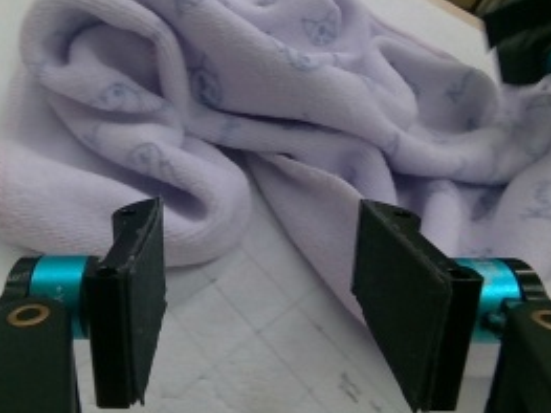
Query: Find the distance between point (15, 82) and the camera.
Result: 17.4 cm
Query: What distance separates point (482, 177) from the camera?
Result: 22.9 cm
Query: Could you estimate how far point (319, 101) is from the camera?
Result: 18.3 cm
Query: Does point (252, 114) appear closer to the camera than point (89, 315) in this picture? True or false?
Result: false
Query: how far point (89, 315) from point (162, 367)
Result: 6.6 cm
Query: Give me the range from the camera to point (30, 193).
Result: 12.7 cm
